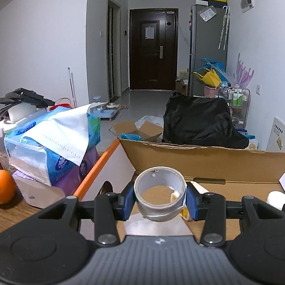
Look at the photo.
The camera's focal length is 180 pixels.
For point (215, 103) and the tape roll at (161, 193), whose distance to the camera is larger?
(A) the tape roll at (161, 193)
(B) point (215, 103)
(B) point (215, 103)
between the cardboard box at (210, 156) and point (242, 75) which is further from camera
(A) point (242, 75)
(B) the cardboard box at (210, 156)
(A) point (242, 75)
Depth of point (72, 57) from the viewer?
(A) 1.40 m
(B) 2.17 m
(B) 2.17 m
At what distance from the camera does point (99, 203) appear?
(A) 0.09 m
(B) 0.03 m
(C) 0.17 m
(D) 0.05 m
(A) 0.09 m
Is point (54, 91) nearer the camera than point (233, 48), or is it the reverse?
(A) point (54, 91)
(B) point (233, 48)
(B) point (233, 48)
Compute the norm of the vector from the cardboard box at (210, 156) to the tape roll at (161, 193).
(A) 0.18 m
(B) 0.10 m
(B) 0.10 m
